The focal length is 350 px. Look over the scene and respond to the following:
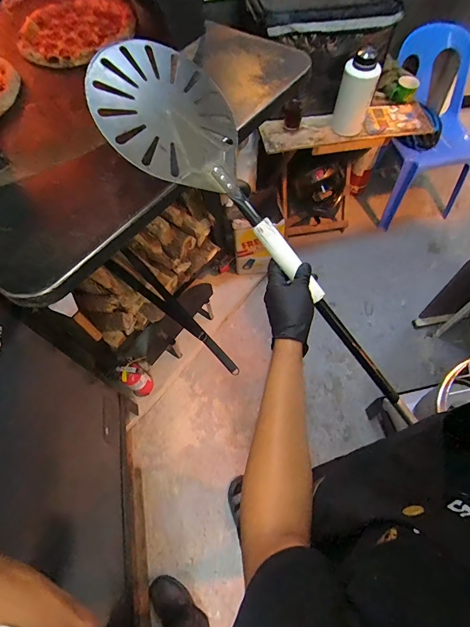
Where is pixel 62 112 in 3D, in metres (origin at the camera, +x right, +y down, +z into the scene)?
(-0.350, -0.408, 0.715)

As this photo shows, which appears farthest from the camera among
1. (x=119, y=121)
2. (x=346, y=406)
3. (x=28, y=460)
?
(x=346, y=406)

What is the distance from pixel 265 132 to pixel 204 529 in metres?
1.57

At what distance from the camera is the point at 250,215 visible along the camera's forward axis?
1.781 ft

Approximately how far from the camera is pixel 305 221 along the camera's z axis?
1.95 m

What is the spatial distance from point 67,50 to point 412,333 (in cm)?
169.1

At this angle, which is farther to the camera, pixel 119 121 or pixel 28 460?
pixel 28 460

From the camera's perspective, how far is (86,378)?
1.42 m

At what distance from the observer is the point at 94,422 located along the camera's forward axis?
55.95 inches

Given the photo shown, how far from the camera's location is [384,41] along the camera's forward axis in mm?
1314

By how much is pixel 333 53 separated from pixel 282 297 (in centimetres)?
112.1

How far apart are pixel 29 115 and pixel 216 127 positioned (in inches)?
18.62

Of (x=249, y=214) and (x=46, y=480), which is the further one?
(x=46, y=480)

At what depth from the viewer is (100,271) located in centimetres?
125.4

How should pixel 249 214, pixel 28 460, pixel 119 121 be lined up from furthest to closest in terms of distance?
pixel 28 460 > pixel 249 214 > pixel 119 121

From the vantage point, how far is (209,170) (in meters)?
0.52

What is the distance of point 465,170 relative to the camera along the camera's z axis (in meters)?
1.94

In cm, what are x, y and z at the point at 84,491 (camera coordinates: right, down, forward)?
(-56.6, 67.1, 132.3)

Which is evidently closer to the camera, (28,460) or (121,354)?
(28,460)

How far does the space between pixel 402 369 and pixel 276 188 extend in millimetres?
1098

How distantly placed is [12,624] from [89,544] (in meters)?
1.07

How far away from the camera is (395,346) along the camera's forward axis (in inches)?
68.37

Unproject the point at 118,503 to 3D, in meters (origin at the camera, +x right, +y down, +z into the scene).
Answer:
(-0.450, 0.734, 1.361)
